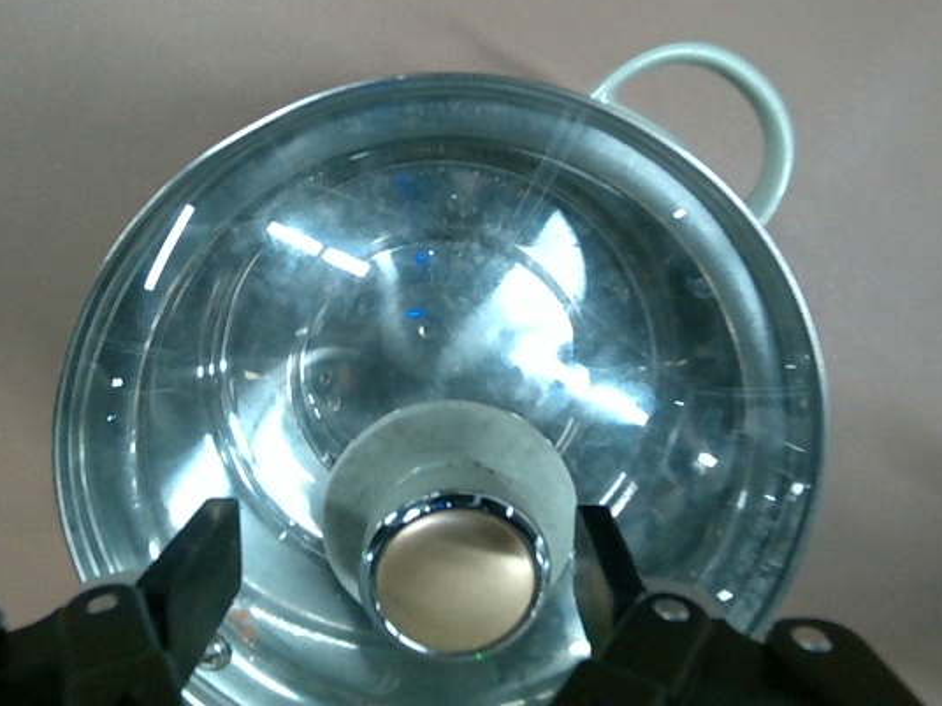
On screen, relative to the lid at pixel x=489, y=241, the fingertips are lower.
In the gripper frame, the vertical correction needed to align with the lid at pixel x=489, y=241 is 7.2 centimeters up.
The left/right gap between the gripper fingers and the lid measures 2.7 centimeters right.
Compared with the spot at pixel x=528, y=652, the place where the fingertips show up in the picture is higher.
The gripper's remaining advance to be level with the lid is 13.9 centimeters.
